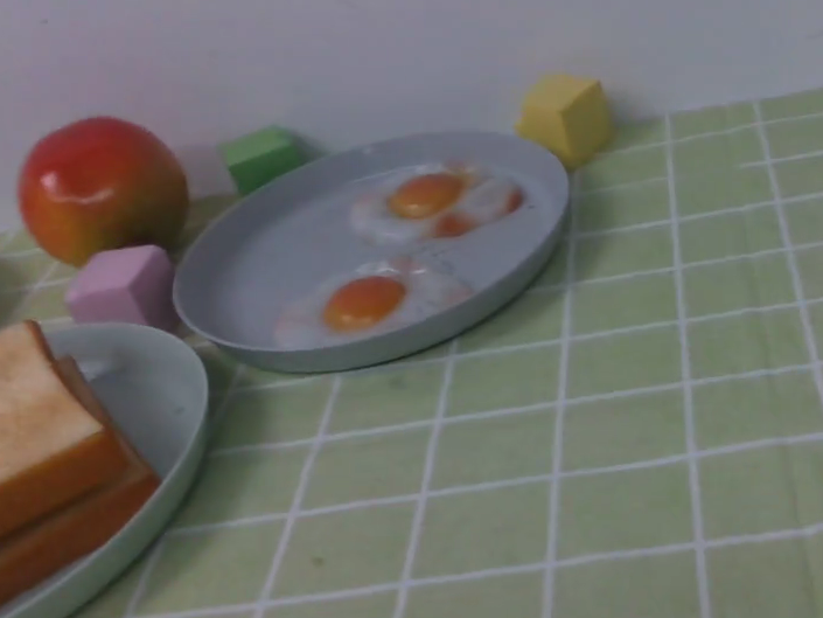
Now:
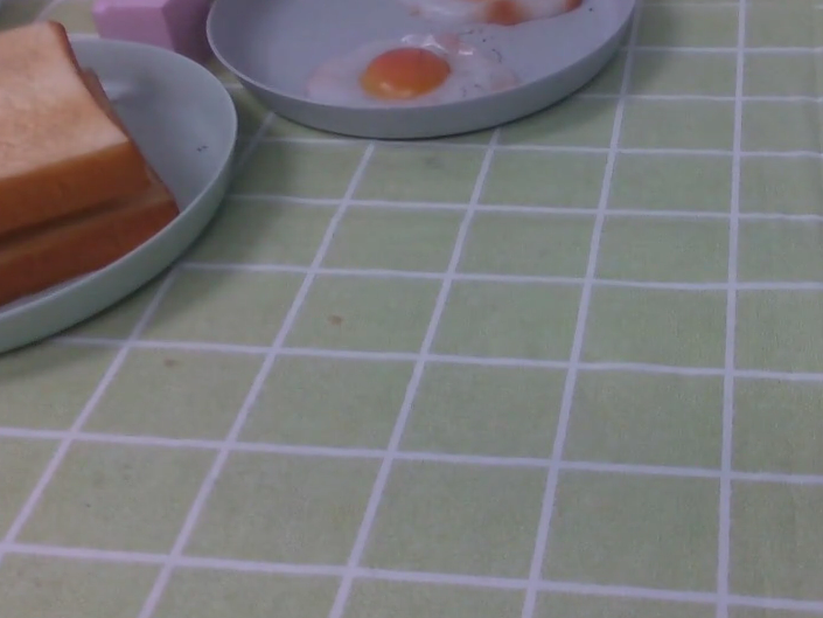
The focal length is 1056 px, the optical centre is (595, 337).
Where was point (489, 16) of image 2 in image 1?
[437, 232]
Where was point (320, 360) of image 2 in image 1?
[307, 605]
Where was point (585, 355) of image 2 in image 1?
[560, 552]
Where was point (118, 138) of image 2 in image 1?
[93, 427]
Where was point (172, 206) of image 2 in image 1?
[152, 478]
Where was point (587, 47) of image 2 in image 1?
[529, 245]
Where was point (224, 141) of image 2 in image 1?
[198, 402]
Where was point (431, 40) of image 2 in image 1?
[385, 265]
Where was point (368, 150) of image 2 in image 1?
[336, 382]
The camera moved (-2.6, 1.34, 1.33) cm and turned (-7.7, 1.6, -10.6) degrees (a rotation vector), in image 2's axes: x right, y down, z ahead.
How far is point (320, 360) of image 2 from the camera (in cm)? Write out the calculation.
In image 1: (307, 605)
Lens distortion: small
Corrected for the turn = (307, 605) rotated by (7.7, -1.6, 10.6) degrees = (251, 402)
Shift in x = 251 - 320 = -69 px
Pixels from centre = 251 - 595 = -344 px
Depth = (focal length · move right - pixels from centre · move ahead) / shift = (1056 · (-2.6) - (-344) · 1.33) / (-69) = (-2745.6 - (-457.52)) / (-69) = -2288.08 / (-69) = 33.2 cm
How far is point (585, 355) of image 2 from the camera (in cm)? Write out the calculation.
In image 1: (560, 552)
Lens distortion: small
Corrected for the turn = (560, 552) rotated by (7.7, -1.6, 10.6) degrees = (506, 396)
Shift in x = 506 - 585 = -79 px
Pixels from centre = 506 - 595 = -89 px
Depth = (focal length · move right - pixels from centre · move ahead) / shift = (1056 · (-2.6) - (-89) · 1.33) / (-79) = (-2745.6 - (-118.37)) / (-79) = -2627.23 / (-79) = 33.3 cm
